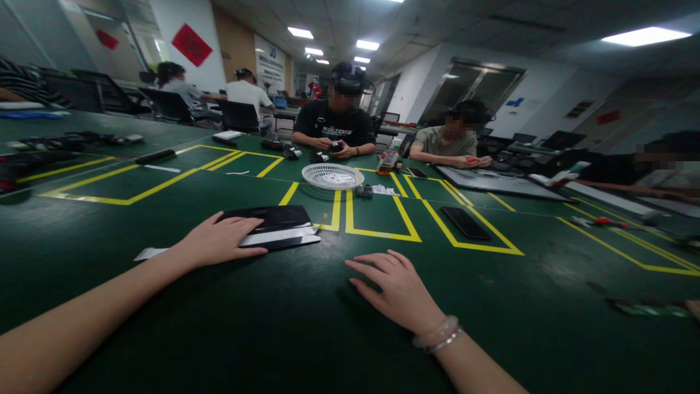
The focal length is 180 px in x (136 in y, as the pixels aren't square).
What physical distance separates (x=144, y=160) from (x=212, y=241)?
0.603 meters

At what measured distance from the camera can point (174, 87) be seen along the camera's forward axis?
1.847 metres

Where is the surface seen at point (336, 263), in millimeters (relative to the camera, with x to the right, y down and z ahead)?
(-28, 173, 354)

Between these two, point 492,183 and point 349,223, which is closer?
point 349,223

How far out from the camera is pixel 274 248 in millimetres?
355

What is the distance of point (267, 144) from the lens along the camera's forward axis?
0.871m

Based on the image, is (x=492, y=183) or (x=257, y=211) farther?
(x=492, y=183)

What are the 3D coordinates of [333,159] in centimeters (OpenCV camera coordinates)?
(-8.7, -26.1, 93.0)

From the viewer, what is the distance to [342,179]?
66.1cm

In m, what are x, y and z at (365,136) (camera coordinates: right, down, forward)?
(0.093, -0.523, 1.181)

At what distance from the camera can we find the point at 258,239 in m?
0.354

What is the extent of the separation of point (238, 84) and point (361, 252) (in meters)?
2.763

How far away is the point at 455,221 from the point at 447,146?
1064 millimetres

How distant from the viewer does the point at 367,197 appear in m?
0.626

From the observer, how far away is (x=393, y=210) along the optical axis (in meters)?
0.585

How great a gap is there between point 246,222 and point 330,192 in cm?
30.9

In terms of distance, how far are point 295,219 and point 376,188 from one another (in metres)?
0.362

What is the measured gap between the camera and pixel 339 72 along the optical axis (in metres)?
0.873

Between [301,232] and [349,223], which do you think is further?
[349,223]

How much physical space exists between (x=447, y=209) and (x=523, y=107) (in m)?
6.330

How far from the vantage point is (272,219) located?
0.414 metres

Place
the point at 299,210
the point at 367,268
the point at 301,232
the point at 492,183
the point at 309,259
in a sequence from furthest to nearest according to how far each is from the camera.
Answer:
the point at 492,183 > the point at 299,210 > the point at 301,232 > the point at 309,259 > the point at 367,268

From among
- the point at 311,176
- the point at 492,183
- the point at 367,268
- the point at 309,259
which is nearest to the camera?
the point at 367,268
